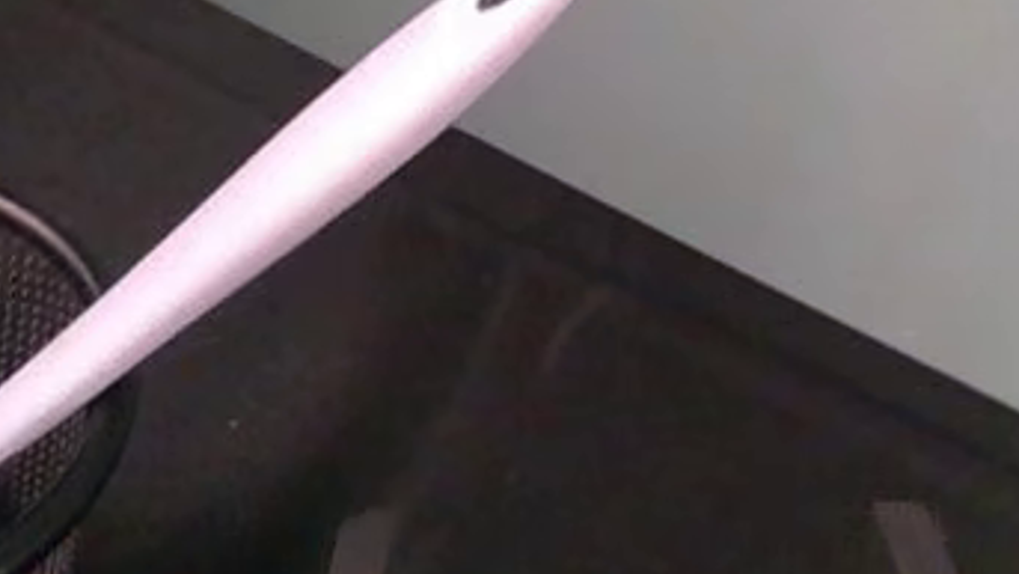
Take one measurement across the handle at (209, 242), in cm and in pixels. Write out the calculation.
Actual size ≈ 1.2 cm
Edge pixels: (188, 216), (245, 285)
Size in the image = √((245 − 188)² + (285 − 216)²) = 89 px
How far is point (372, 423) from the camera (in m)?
0.30
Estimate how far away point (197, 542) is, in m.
0.27
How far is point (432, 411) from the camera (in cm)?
31.2
